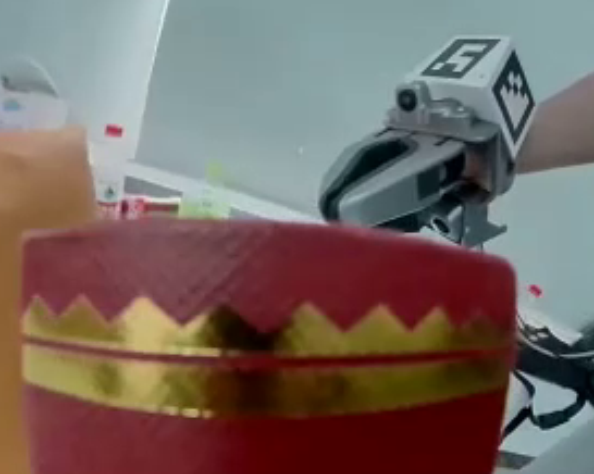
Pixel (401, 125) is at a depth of 26.1 cm.
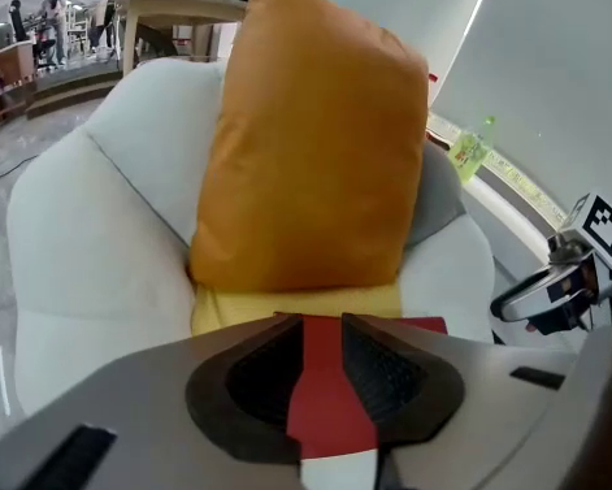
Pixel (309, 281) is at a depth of 30.0 cm.
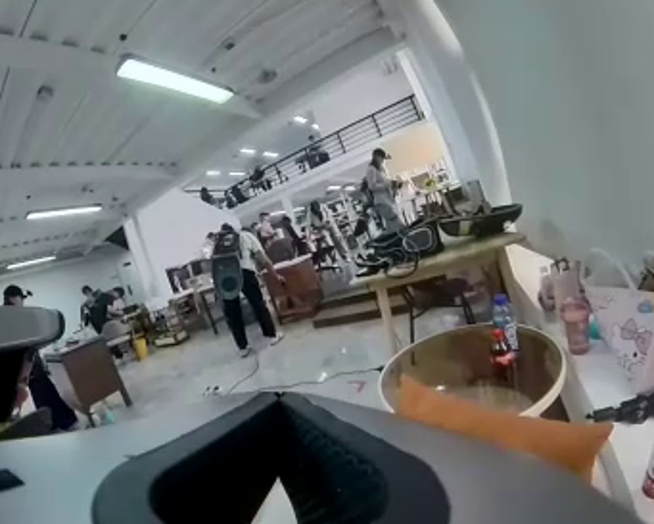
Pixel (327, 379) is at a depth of 201.1 cm.
